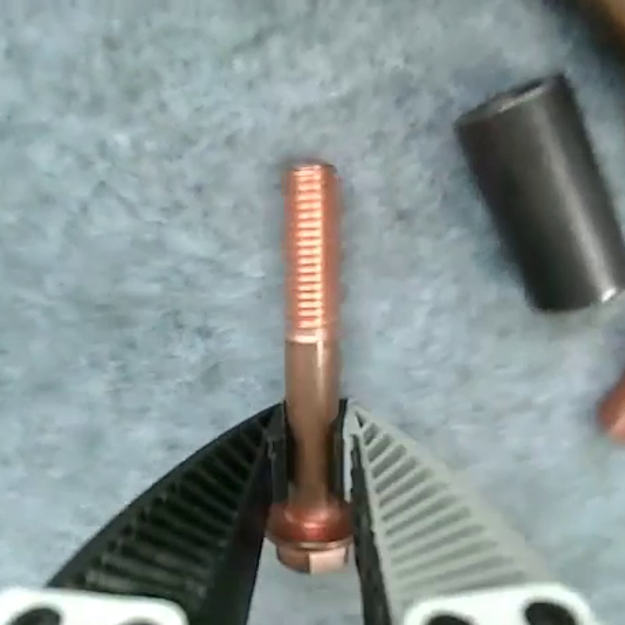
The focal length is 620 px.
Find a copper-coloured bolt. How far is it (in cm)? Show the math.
Position in the image: (310, 527)
Edge pixels: (309, 162), (309, 572)
Span in pixels = 572 - 162 = 410 px
True span: about 7.6 cm
Distance = focal length * true span / span in pixels = 620 * 7.6 / 410 = 11.5 cm
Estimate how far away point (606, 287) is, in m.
0.098
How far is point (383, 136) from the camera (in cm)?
10.5
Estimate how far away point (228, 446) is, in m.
0.111
